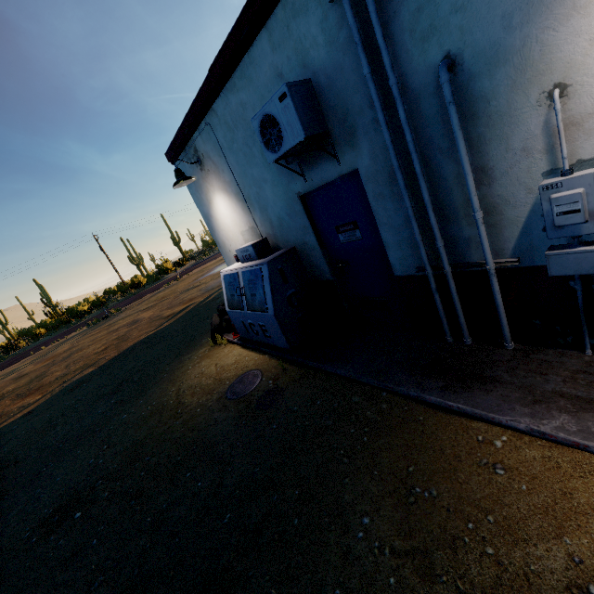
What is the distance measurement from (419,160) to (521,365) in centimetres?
213

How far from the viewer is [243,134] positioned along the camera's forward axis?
14.8ft

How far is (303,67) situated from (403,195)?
1788mm

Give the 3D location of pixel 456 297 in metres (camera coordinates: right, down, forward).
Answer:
(1.68, 0.00, 3.13)

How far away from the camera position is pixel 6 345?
47.4 meters

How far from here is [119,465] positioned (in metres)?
4.50

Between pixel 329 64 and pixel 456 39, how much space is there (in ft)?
4.06

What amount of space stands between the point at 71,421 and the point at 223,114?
7694 mm

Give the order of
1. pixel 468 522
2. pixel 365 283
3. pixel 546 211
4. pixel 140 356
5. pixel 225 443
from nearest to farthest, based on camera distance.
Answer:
1. pixel 468 522
2. pixel 546 211
3. pixel 225 443
4. pixel 365 283
5. pixel 140 356

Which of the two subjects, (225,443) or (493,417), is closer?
(493,417)

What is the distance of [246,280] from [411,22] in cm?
390

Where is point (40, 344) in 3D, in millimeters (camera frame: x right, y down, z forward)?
(-23748, 4423, 27484)

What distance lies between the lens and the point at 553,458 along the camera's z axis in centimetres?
200

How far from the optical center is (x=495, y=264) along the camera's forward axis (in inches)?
109

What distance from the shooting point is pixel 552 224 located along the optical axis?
7.33 ft

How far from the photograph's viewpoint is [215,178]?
5.75m

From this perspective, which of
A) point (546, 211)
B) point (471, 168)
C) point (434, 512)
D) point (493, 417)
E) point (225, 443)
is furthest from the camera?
point (225, 443)

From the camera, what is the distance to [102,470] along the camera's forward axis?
180 inches

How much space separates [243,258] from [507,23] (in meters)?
4.55

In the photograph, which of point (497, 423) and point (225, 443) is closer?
point (497, 423)

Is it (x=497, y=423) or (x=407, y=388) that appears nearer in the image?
(x=497, y=423)

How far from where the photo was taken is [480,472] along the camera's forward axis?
2.13 m

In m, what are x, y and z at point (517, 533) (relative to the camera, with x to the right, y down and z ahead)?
(1.31, 1.40, 1.76)
